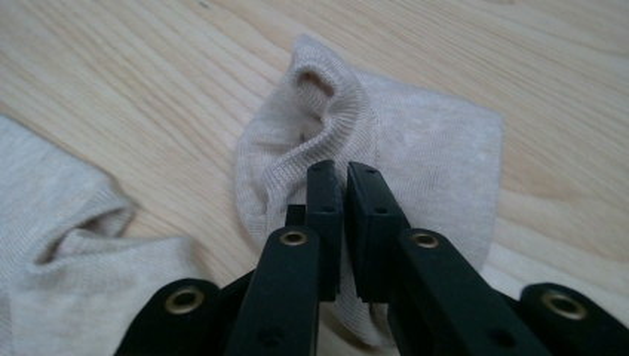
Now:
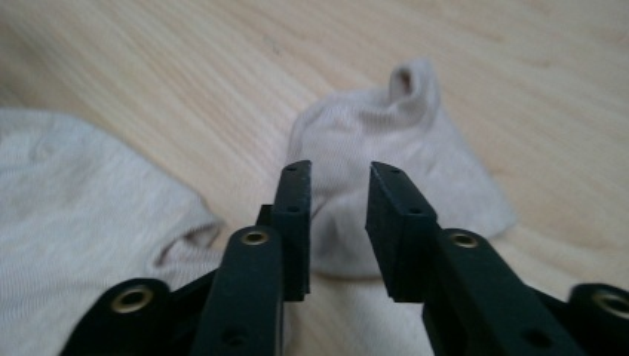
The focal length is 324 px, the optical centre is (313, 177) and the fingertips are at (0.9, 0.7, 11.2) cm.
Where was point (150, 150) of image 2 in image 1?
[50, 128]
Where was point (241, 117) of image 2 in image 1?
[161, 83]
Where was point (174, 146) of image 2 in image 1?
[80, 121]
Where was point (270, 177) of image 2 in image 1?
[196, 149]
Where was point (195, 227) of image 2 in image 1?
[96, 213]
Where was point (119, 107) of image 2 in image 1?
[12, 81]
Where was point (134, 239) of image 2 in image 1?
[27, 233]
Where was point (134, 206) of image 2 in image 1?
[27, 195]
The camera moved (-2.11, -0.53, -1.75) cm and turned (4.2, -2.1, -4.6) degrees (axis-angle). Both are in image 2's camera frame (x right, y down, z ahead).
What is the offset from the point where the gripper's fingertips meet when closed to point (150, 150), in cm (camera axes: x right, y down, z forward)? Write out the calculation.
Same point in image 1: (50, 128)
Lens distortion: small
With the camera's turn undone = (50, 128) rotated by (-4.2, 2.1, 4.6) degrees = (75, 133)
Shift in x = 75 - 150 = -75 px
Pixels from centre = 75 - 313 = -238 px
Depth = (focal length · move right - pixels from centre · move ahead) / shift = (324 · (-2.11) - (-238) · (-1.75)) / (-75) = (-683.64 - 416.5) / (-75) = -1100.14 / (-75) = 14.7 cm
Right of the camera = (x - centre x) · depth / focal length = (150 - 313) · 14.7 / 324 = -7.4 cm
Down from the camera = (y - centre y) · depth / focal length = (150 - 177) · 14.7 / 324 = -1.2 cm
From the fingertips = (right, down, depth) - fingertips = (-7.4, -1.2, 14.7) - (0.9, 0.7, 11.2) = (-8.3, -1.9, 3.5) cm
Between the fingers? no
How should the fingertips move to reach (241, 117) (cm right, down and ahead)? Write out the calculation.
Same point in image 1: (161, 83)
Lens distortion: small
With the camera's turn undone = (161, 83) rotated by (-4.2, 2.1, 4.6) degrees = (185, 99)
Shift in x = 185 - 241 = -56 px
Pixels from centre = 185 - 313 = -128 px
Depth = (focal length · move right - pixels from centre · move ahead) / shift = (324 · (-2.11) - (-128) · (-1.75)) / (-56) = (-683.64 - 224) / (-56) = -907.64 / (-56) = 16.2 cm
Right of the camera = (x - centre x) · depth / focal length = (241 - 313) · 16.2 / 324 = -3.6 cm
Down from the camera = (y - centre y) · depth / focal length = (117 - 177) · 16.2 / 324 = -3.0 cm
From the fingertips = (right, down, depth) - fingertips = (-3.6, -3.0, 16.2) - (0.9, 0.7, 11.2) = (-4.5, -3.7, 5.0) cm
Between the fingers? no
